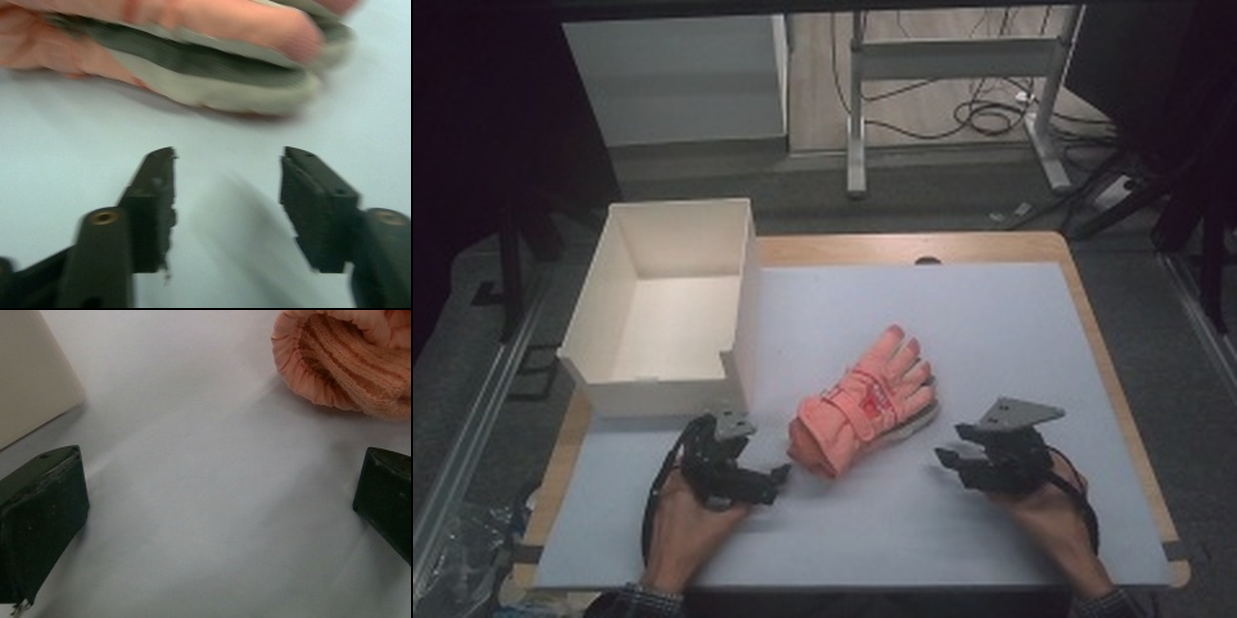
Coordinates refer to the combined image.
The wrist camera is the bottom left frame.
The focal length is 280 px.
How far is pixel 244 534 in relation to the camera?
93 millimetres

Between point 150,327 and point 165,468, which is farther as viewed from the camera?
point 150,327

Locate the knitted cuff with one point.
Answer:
(373,363)

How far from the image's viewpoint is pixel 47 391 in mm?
92

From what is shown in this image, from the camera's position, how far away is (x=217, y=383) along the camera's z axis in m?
0.12

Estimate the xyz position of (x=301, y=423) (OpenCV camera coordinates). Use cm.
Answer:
(3.8, -1.6, 11.1)

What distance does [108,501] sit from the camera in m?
0.09

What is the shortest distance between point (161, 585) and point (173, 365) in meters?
0.09

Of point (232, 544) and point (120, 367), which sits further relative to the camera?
point (120, 367)

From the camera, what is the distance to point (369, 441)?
4.20 inches

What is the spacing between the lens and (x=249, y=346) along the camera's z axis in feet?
0.41

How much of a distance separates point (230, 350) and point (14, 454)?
0.311ft

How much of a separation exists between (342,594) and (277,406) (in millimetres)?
71

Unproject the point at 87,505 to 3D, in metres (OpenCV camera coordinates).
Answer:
(-0.035, 0.013, 0.083)

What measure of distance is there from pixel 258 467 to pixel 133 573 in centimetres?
5.6

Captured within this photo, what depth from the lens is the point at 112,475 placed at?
9.8 cm

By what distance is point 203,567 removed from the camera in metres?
0.09
